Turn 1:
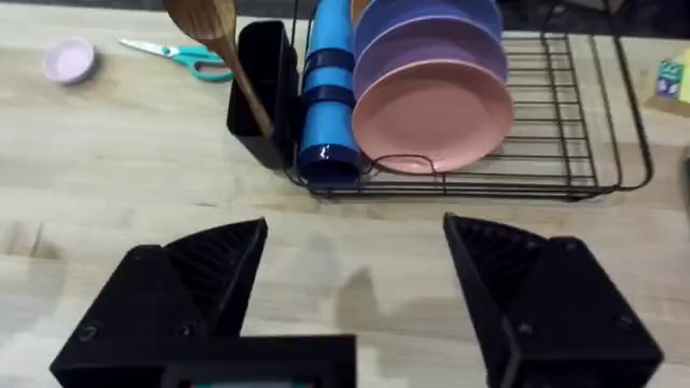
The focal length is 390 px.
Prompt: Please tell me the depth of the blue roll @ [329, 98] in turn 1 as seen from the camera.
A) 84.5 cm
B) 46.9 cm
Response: B) 46.9 cm

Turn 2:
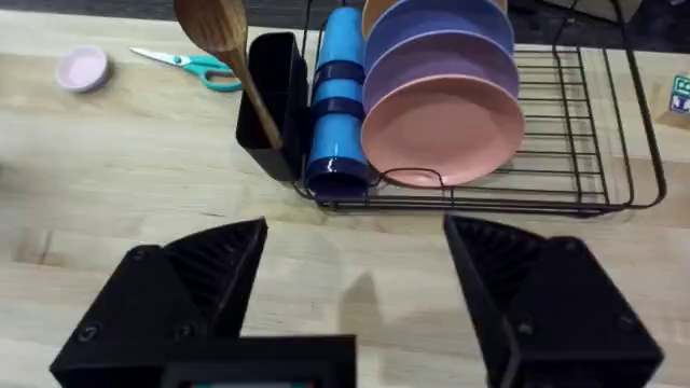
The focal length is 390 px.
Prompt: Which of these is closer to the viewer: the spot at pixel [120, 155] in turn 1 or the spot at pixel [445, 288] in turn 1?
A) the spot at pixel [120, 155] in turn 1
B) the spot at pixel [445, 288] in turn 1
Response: B) the spot at pixel [445, 288] in turn 1

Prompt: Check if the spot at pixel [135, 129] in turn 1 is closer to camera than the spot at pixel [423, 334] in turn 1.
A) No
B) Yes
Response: A) No

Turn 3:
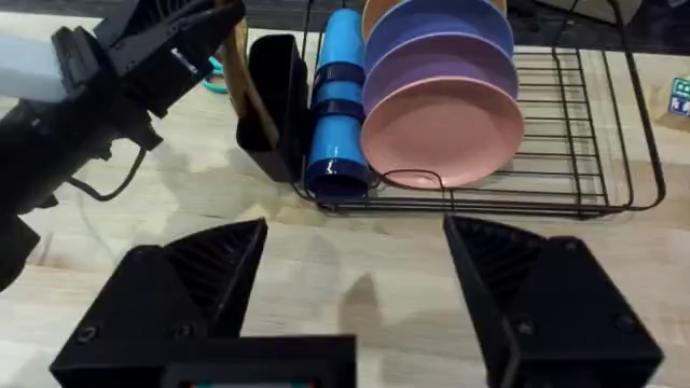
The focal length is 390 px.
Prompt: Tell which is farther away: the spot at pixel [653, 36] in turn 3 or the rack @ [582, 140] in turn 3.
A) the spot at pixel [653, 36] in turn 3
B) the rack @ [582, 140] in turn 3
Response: A) the spot at pixel [653, 36] in turn 3

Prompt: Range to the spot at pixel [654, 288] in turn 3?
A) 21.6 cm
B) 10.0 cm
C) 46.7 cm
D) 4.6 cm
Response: C) 46.7 cm

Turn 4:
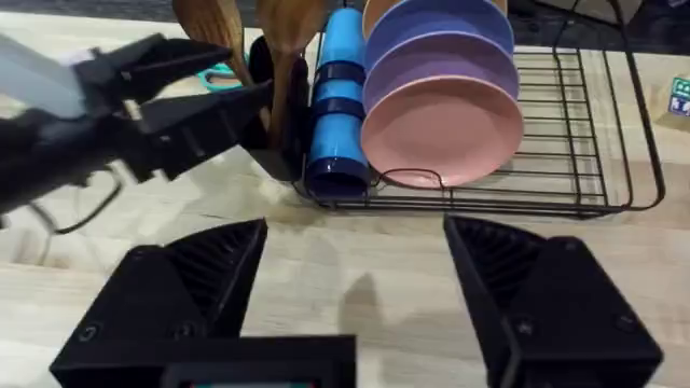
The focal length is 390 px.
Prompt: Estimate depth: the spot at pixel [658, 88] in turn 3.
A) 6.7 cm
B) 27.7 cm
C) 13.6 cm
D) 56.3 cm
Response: D) 56.3 cm

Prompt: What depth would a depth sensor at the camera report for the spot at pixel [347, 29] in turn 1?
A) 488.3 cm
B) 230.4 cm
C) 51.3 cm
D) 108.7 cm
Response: C) 51.3 cm

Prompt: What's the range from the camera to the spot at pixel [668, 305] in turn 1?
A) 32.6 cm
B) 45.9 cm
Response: B) 45.9 cm

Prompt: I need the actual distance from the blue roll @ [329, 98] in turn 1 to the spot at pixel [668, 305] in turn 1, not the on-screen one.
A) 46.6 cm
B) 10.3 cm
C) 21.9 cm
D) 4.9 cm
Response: A) 46.6 cm

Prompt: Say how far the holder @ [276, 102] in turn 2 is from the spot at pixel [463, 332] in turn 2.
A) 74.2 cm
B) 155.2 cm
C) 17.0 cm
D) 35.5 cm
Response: D) 35.5 cm

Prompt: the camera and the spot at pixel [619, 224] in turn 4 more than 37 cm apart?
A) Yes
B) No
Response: A) Yes

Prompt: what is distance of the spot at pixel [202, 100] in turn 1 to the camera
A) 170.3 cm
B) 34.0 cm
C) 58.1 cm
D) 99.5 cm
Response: C) 58.1 cm

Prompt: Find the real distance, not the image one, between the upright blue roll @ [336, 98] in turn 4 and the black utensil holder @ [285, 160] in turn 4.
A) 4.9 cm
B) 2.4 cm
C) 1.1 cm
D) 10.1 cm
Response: D) 10.1 cm

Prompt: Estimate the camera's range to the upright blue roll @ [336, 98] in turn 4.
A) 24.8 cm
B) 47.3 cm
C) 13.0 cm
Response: B) 47.3 cm

